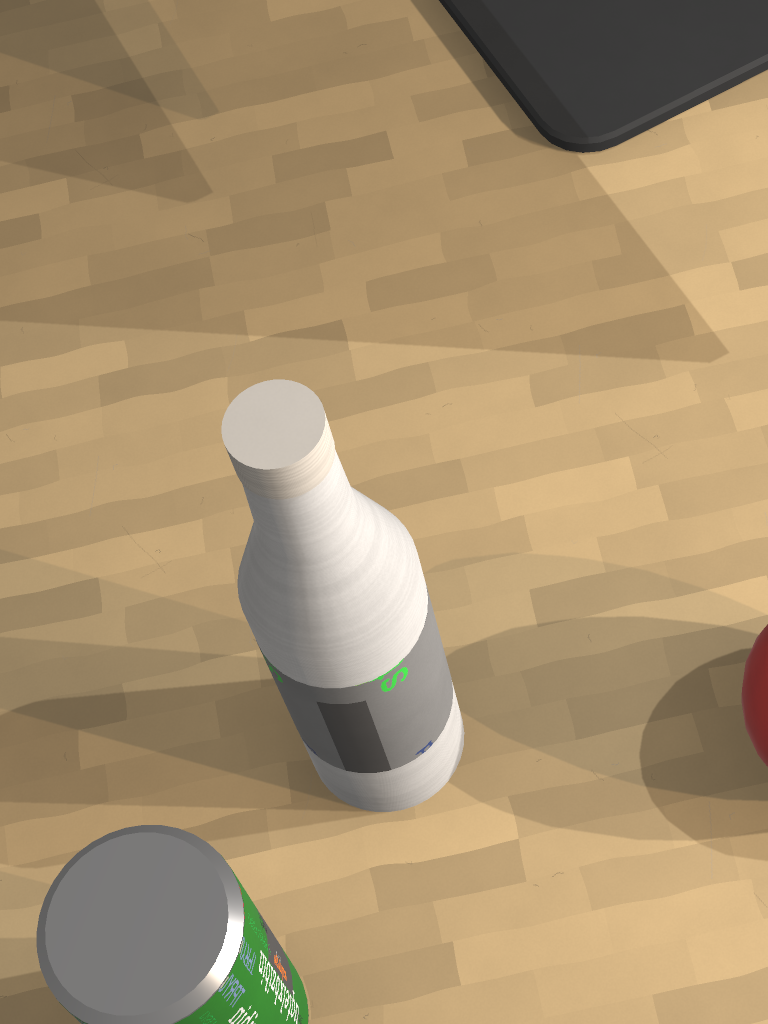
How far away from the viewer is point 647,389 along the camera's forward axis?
803 millimetres

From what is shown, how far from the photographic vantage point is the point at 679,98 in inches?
34.01

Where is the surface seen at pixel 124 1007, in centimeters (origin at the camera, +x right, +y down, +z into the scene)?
(-7.8, 14.9, 57.8)

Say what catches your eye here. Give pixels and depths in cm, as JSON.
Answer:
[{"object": "bottle", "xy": [340, 609], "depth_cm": 59.5}]

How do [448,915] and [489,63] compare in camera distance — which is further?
[489,63]

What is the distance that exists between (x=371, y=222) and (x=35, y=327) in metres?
0.16

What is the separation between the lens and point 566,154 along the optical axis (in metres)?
0.87

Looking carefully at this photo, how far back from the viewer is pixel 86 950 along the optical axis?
58.9 centimetres

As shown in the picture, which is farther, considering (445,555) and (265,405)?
(445,555)

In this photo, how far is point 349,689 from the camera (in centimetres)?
62.9

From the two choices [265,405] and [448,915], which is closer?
[265,405]

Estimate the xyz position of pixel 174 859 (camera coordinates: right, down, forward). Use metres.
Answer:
(-0.065, 0.109, 0.599)

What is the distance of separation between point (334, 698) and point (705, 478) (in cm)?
21.8

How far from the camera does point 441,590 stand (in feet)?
2.53

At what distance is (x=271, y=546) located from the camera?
580mm

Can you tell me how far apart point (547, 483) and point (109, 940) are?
0.944 feet

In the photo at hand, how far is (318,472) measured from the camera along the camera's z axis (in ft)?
1.79
